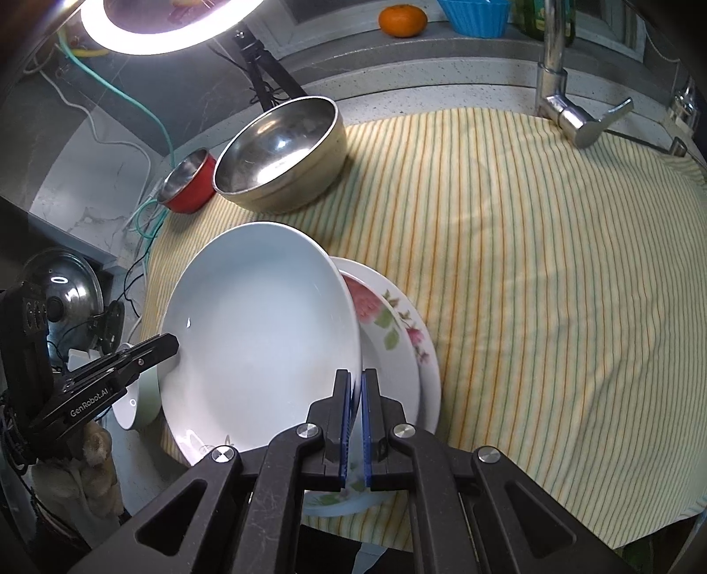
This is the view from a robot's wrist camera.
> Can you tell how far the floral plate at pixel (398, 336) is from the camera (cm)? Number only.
16.3
